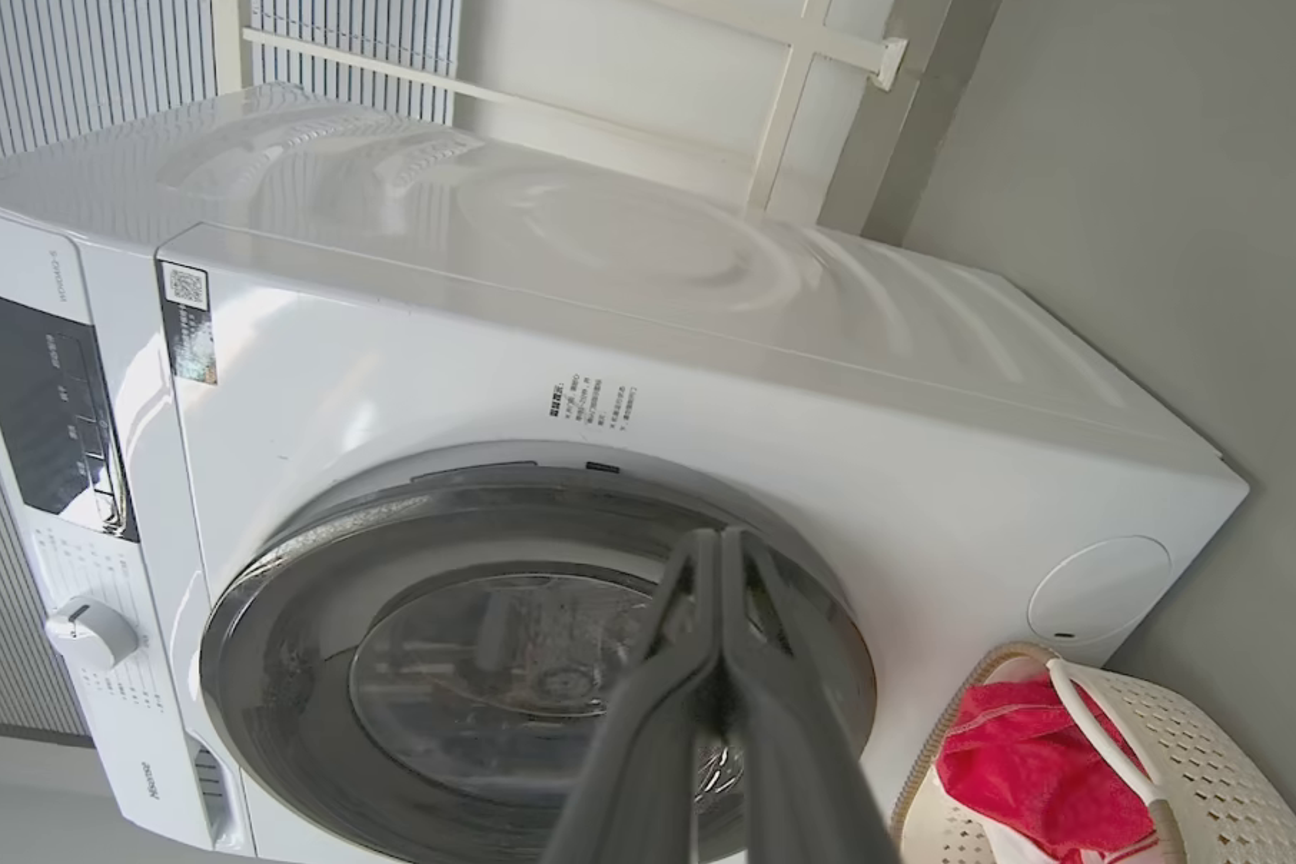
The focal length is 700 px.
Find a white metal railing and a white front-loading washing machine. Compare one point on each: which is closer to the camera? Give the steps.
White metal railing: pixel (808, 46), depth ≈ 114.5 cm
White front-loading washing machine: pixel (395, 364), depth ≈ 38.4 cm
Depths: 38.4 < 114.5
Closer: white front-loading washing machine
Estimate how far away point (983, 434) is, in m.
0.441
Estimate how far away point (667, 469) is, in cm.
42.9
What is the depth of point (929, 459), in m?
0.443
